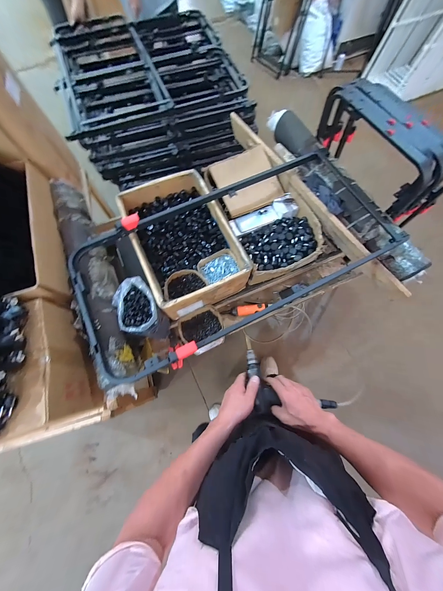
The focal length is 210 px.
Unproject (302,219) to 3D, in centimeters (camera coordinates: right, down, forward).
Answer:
(33.7, -31.8, 87.5)

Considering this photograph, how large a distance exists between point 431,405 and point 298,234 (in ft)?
4.856

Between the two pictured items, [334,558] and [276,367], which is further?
[276,367]

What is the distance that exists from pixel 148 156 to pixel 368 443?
1680mm

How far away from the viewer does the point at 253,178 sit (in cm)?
82.8

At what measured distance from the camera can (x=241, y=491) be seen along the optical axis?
0.946 feet

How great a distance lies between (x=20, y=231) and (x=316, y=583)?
936 mm

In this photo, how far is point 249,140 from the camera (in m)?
0.967

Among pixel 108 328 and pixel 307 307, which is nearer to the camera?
pixel 108 328

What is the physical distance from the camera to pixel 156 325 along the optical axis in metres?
0.709

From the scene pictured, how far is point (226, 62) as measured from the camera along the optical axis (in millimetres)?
1290

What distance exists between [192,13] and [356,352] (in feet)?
8.903

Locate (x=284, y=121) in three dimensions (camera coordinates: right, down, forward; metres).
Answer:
(0.299, -0.822, 0.992)

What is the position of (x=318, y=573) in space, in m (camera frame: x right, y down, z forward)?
(0.093, 0.264, 0.199)

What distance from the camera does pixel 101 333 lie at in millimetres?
635

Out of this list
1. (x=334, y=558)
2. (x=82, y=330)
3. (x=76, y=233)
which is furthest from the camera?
(x=76, y=233)

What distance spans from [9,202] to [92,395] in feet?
2.122

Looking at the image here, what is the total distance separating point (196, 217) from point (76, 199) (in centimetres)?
47.5

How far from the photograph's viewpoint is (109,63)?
1.497 metres

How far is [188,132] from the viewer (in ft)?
4.136

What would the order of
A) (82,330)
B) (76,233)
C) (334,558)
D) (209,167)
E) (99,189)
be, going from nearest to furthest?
(334,558) → (82,330) → (76,233) → (209,167) → (99,189)

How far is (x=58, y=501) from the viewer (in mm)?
1206

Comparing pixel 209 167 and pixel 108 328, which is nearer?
pixel 108 328
